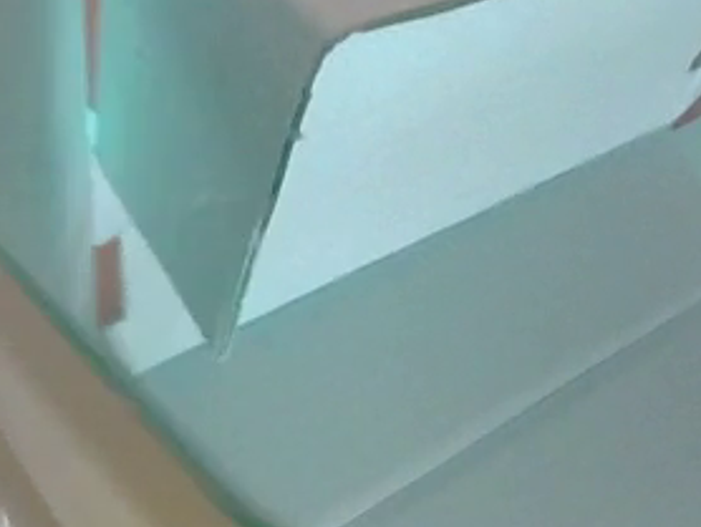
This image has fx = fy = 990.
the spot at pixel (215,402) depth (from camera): 17.1 cm
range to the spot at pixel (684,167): 23.5 cm
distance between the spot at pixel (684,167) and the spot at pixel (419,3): 16.4 cm
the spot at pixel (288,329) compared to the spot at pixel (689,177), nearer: The spot at pixel (288,329)
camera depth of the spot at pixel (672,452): 20.5 cm
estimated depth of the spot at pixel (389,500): 17.7 cm
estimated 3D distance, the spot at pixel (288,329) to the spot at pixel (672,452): 8.5 cm
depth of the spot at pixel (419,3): 8.9 cm
